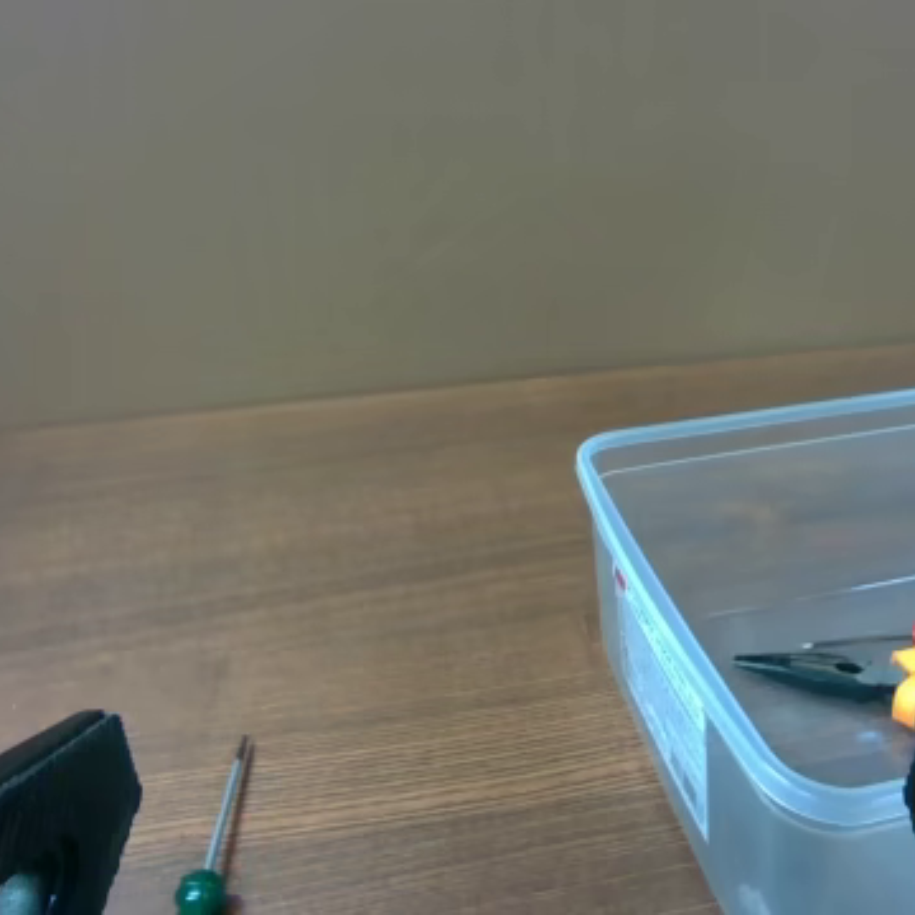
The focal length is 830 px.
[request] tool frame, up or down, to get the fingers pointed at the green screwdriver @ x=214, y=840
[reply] down
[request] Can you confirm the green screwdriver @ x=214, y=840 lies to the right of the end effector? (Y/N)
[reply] N
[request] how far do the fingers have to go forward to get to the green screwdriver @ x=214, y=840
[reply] 0.126 m
